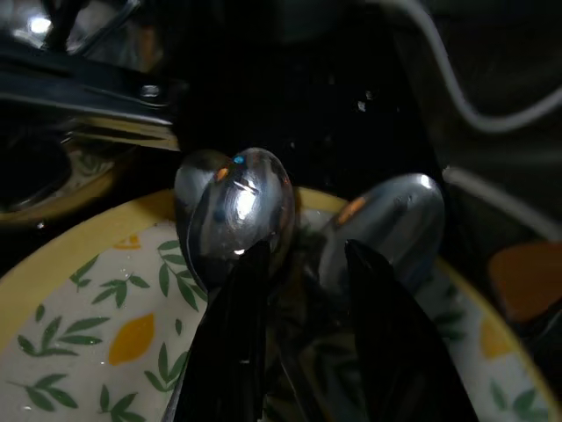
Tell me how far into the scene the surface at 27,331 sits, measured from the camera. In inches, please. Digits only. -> 5.1
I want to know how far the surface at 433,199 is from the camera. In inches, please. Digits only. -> 5.3
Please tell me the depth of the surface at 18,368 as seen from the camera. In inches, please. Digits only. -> 4.9
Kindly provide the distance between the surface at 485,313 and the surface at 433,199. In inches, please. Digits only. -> 1.9
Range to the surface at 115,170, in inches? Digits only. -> 5.9
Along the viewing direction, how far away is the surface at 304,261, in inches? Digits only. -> 5.4
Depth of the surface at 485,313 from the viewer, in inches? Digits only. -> 5.1
